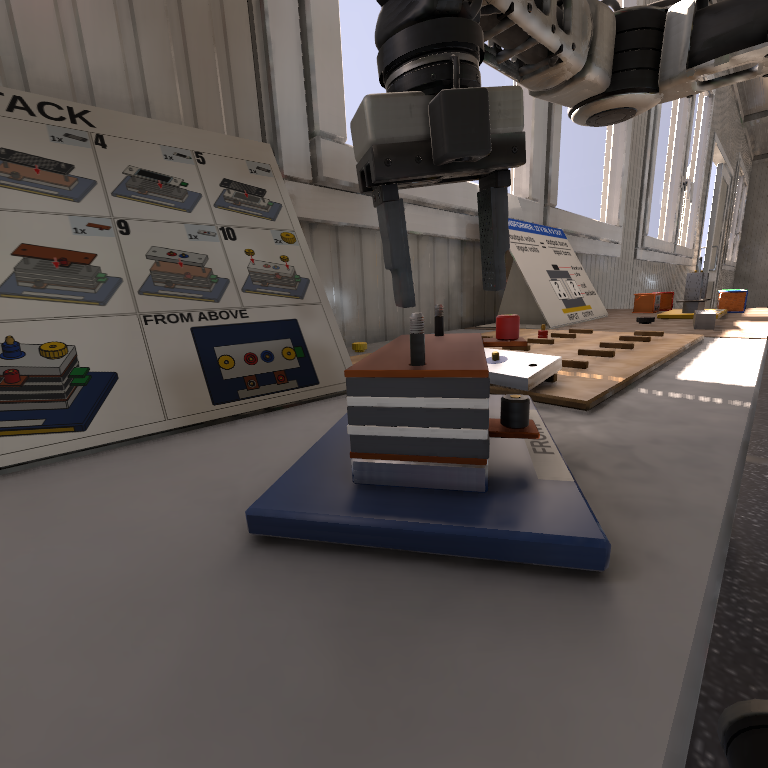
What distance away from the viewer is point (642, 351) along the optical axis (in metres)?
0.483

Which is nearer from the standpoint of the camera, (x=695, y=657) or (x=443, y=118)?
(x=695, y=657)

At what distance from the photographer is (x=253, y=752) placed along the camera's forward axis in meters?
0.080

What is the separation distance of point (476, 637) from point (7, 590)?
156 mm

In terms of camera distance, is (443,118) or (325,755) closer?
(325,755)

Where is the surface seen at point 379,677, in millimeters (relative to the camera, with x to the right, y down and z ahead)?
(-1, 73, 95)

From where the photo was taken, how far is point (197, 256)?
13.20 inches

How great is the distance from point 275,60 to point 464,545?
2.349 ft

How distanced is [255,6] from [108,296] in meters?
0.549

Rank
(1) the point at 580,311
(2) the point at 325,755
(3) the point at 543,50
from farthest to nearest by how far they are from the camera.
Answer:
1. (1) the point at 580,311
2. (3) the point at 543,50
3. (2) the point at 325,755

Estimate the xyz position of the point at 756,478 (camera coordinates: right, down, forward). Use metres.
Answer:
(1.606, 0.407, 1.644)

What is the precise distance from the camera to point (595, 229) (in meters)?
1.543

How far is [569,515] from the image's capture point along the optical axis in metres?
0.134

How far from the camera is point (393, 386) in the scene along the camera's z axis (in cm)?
14.9

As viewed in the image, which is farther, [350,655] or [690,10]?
[690,10]

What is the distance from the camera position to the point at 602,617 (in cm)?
10.9

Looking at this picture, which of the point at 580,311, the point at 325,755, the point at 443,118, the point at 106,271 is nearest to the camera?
the point at 325,755

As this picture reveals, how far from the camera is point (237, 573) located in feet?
0.437

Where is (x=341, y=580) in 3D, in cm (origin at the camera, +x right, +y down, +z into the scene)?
(-1.4, 6.6, 12.8)

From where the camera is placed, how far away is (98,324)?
275mm

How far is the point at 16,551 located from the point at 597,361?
48.8cm

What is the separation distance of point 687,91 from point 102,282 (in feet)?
1.848

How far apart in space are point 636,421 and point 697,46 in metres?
0.361
